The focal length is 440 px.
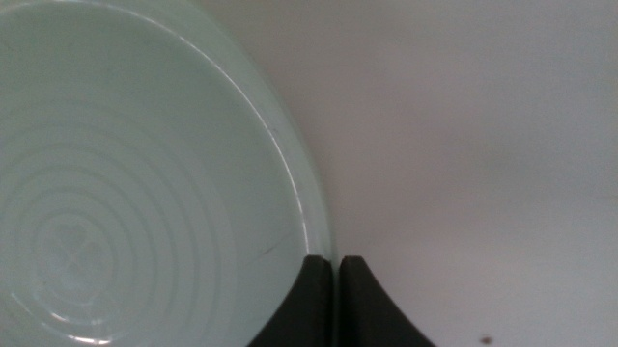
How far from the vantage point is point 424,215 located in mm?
137

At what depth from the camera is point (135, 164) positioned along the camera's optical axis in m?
0.141

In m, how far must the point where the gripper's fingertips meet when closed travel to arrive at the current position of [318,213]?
0.028

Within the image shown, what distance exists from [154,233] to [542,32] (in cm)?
13.2

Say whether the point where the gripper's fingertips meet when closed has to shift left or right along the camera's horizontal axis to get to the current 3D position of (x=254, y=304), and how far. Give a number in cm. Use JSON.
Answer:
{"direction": "left", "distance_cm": 2.4}

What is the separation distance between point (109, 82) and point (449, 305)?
5.09 inches

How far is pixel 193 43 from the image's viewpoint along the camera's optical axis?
135mm

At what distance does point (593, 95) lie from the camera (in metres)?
0.123

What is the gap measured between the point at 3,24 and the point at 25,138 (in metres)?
0.037

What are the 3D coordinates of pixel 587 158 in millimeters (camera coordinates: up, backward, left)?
(4, -126, -80)

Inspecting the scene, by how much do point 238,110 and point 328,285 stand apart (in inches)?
2.46

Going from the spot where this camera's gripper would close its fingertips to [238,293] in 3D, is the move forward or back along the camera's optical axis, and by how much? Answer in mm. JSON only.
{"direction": "forward", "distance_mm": 24}

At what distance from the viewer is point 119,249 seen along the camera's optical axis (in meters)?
0.146

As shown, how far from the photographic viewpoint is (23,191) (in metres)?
0.146

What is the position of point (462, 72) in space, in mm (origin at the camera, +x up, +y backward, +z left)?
(29, -128, -44)

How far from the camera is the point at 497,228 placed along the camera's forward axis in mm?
134

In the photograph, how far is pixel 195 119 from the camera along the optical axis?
13.6 centimetres

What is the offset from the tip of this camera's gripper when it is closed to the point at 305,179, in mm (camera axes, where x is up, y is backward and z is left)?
(29, -20, 8)

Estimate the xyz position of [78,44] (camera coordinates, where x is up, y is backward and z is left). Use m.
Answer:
(0.040, -0.138, 0.072)

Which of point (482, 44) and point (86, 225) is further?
point (86, 225)

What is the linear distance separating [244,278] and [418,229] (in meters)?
0.058

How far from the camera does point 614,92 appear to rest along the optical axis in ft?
0.400

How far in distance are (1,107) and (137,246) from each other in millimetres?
63
